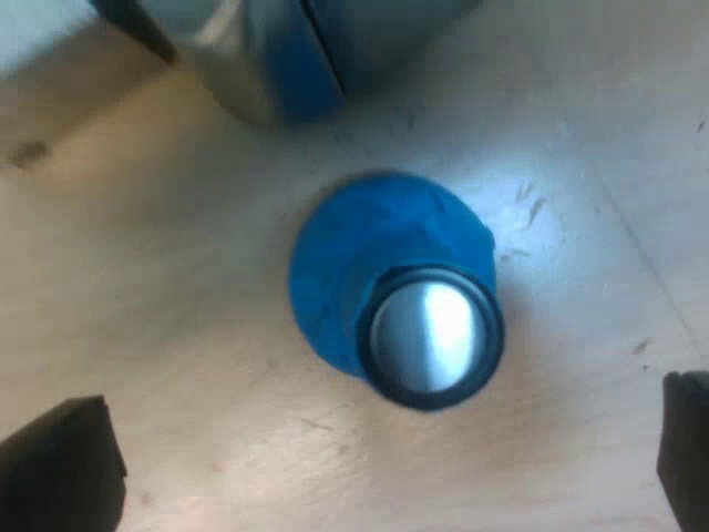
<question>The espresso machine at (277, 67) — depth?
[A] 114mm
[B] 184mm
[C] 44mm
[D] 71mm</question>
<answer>[A] 114mm</answer>
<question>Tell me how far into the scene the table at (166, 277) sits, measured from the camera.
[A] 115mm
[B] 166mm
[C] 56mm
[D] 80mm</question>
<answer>[B] 166mm</answer>
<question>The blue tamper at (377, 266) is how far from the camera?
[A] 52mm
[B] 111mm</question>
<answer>[B] 111mm</answer>
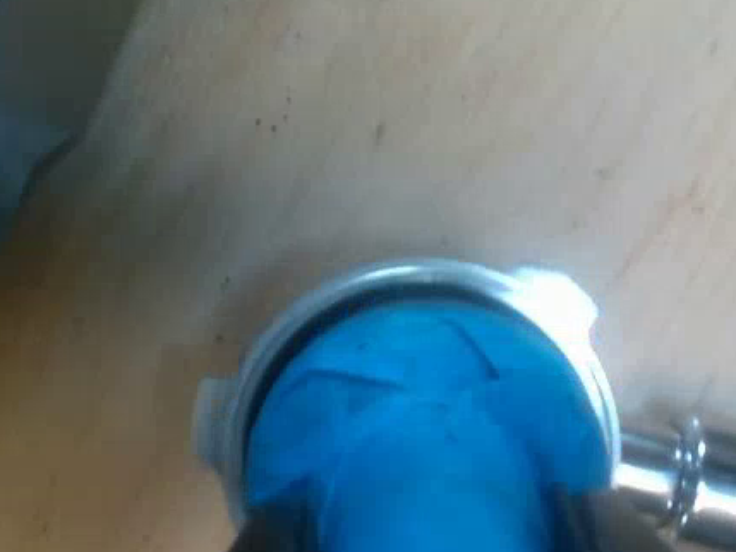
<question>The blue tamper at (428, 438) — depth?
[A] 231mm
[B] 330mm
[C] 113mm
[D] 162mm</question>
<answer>[C] 113mm</answer>
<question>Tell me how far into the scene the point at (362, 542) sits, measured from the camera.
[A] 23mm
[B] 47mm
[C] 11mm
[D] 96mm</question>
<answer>[D] 96mm</answer>
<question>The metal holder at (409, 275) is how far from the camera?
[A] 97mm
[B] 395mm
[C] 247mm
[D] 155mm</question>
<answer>[D] 155mm</answer>
